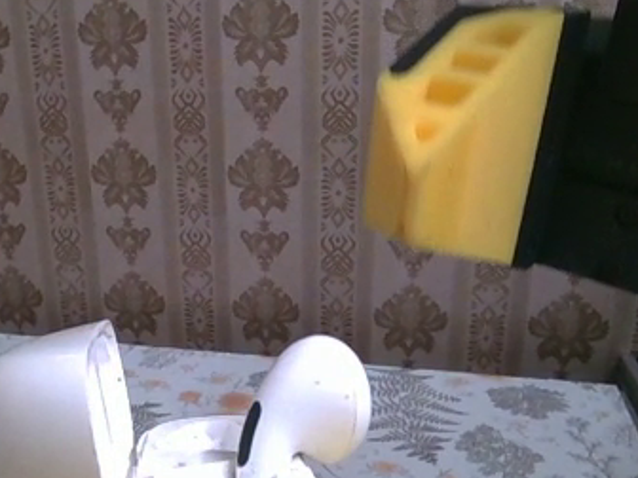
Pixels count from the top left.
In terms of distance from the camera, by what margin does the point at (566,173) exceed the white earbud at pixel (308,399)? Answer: Approximately 11.2 centimeters
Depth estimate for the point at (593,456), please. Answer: Approximately 53.6 centimeters
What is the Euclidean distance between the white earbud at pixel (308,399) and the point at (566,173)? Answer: Approximately 13.3 centimeters
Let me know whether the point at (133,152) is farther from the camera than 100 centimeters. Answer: No
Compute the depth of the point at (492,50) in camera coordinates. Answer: Approximately 16.0 centimeters
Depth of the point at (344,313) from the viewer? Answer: Approximately 72.9 centimeters
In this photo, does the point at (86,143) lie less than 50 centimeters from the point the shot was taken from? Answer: No
